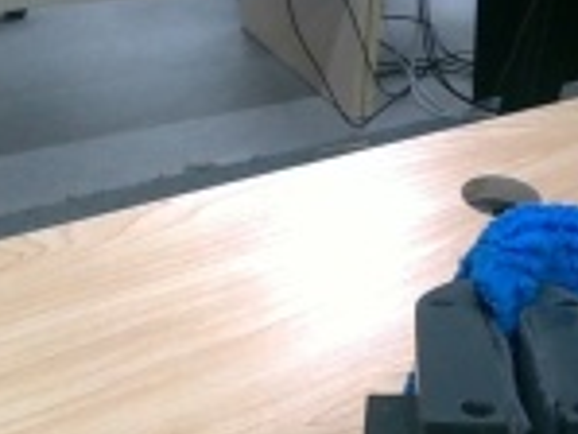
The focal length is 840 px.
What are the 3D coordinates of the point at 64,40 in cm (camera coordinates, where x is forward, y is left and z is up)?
(212.7, 51.9, 41.0)

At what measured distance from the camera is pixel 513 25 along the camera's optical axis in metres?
1.578

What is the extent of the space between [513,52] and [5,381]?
1.405 metres

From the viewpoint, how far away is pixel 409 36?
2055mm

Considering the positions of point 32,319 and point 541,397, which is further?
point 32,319

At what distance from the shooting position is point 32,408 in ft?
1.169

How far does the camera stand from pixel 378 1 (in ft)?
5.794

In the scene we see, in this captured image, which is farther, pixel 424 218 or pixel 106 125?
pixel 106 125

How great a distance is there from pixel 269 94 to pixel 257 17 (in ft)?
1.044

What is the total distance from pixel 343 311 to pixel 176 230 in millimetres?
109

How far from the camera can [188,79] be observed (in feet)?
6.496

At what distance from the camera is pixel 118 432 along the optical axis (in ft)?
1.133

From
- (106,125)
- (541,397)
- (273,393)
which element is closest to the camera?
(541,397)

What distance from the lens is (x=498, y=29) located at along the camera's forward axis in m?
1.607

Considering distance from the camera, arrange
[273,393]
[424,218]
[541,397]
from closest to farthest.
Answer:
[541,397] → [273,393] → [424,218]

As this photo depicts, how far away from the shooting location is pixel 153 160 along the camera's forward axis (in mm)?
1678

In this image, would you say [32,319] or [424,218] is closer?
[32,319]

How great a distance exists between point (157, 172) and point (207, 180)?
98 mm

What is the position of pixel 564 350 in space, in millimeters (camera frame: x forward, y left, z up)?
(87, -30, -14)

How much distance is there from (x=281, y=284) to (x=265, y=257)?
0.94 inches

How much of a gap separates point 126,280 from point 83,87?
1568mm

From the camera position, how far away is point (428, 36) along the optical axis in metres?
2.059

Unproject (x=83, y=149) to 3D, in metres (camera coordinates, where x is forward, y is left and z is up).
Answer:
(1.706, 0.386, 0.126)
